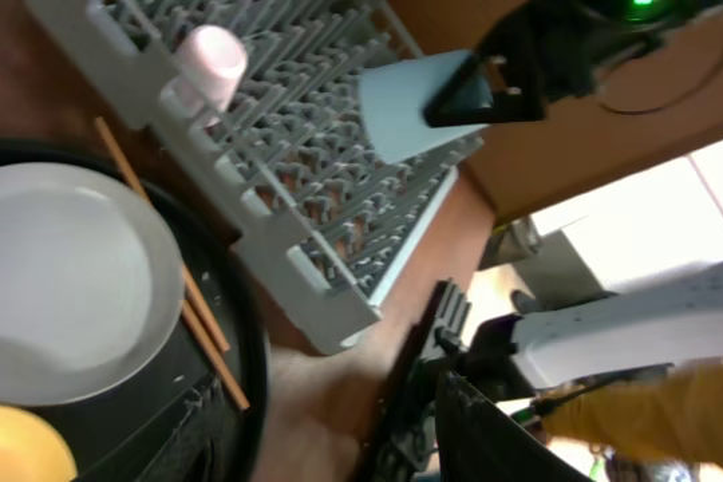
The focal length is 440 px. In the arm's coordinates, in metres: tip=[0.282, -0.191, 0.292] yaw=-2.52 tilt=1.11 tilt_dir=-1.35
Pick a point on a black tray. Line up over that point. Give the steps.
Black tray: at (113, 426)
Spot straight below the gripper: (63, 453)
Error right in the picture ≈ 0.029 m
Error up in the picture ≈ 0.020 m
Picture right, in the arm's axes = (cos(yaw), sin(yaw)) = (cos(-2.52), sin(-2.52)) = (-0.813, -0.582)
Picture up, in the arm's axes = (-sin(yaw), cos(yaw)) = (0.582, -0.813)
Move = error right × picture right + error up × picture up = 0.029 × (-0.813, -0.582) + 0.020 × (0.582, -0.813) = (-0.012, -0.033) m
Target = tip + move = (0.282, -0.191) + (-0.012, -0.033) = (0.270, -0.224) m
Distance to move = √((-0.012)² + (-0.033)²) = 0.035 m
Lined up to begin with (within 0.02 m)? 0.035 ≥ 0.02, so no
